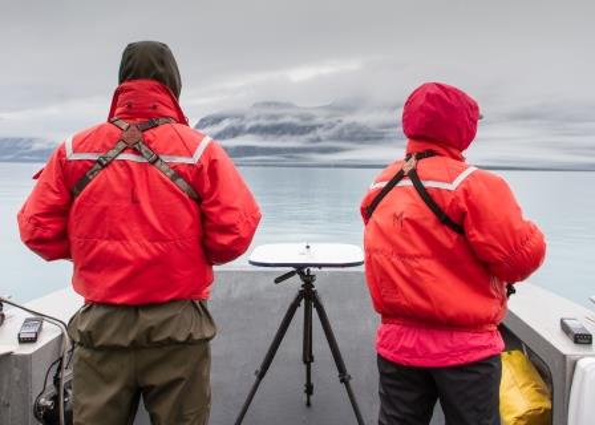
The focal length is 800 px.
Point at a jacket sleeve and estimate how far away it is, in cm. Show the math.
Pixel: (225, 207)
Edges: (215, 142), (233, 259)
Size in pixels = √((233 − 215)² + (259 − 142)²) = 118 px
Real size ≈ 38.8 cm
Depth = focal length × real size / size in pixels = 800 × 38.8 / 118 = 263.1 cm
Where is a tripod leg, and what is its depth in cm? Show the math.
Pixel: (308, 347)
Edges: (307, 291), (308, 407)
Size in pixels = √((308 − 307)² + (407 − 291)²) = 116 px
Real size ≈ 51.8 cm
Depth = focal length × real size / size in pixels = 800 × 51.8 / 116 = 357.2 cm
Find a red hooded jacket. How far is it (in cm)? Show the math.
Pixel: (433, 249)
Edges: (438, 84), (452, 328)
Size in pixels = √((452 − 438)² + (328 − 84)²) = 244 px
Real size ≈ 79.1 cm
Depth = focal length × real size / size in pixels = 800 × 79.1 / 244 = 259.3 cm
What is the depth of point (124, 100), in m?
2.650
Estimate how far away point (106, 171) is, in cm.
258.1
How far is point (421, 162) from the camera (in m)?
2.663
